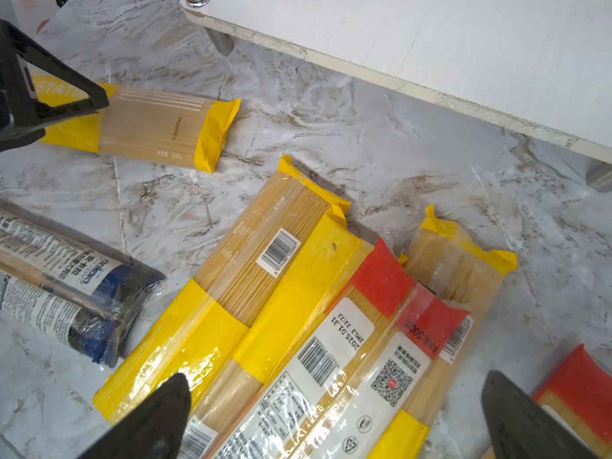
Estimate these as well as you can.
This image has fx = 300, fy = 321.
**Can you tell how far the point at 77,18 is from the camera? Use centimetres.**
47.6

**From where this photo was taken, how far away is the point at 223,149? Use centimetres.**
35.5

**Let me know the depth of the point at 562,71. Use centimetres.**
23.0

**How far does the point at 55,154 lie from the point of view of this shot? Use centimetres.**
40.3

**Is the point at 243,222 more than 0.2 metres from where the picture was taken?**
Yes

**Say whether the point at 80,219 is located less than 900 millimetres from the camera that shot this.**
Yes

